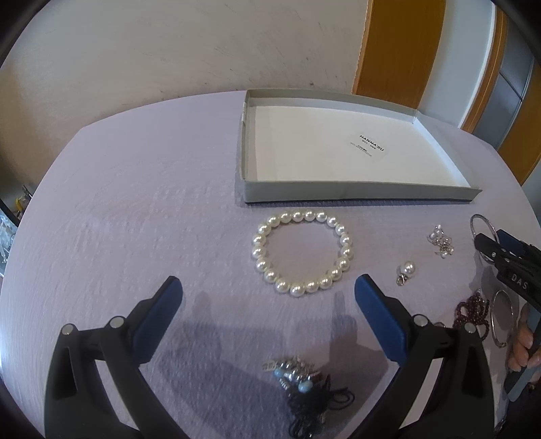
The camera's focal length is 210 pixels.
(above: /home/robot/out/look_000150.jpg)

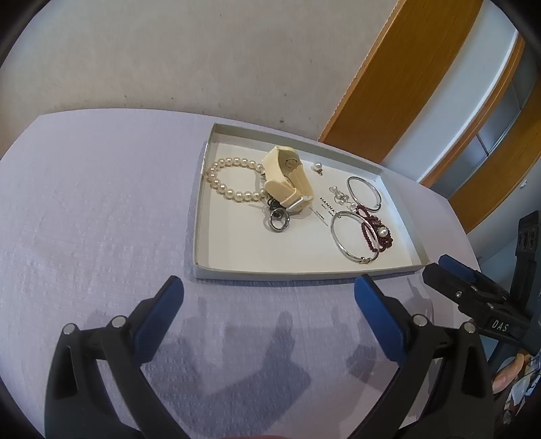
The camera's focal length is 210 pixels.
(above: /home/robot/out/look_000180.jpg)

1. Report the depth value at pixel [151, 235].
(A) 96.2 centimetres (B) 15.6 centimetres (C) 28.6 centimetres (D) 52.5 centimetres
(B)
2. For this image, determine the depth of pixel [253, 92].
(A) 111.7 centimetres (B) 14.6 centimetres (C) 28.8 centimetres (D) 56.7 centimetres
(C)
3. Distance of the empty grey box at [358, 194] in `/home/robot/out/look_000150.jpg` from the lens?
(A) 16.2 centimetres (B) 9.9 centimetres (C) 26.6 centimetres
(A)
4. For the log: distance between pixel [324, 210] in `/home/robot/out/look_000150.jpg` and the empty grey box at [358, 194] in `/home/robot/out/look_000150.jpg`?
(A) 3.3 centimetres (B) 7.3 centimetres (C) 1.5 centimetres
(A)
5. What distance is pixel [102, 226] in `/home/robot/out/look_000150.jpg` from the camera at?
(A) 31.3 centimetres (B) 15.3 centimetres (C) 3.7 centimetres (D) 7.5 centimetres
(B)
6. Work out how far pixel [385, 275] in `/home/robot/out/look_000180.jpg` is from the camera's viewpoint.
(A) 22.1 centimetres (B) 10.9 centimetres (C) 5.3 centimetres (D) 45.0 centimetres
(A)
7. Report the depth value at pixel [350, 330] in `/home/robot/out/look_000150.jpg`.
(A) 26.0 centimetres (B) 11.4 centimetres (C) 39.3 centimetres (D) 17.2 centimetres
(B)
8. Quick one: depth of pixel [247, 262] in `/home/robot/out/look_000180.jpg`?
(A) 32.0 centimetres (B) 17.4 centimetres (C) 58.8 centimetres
(B)
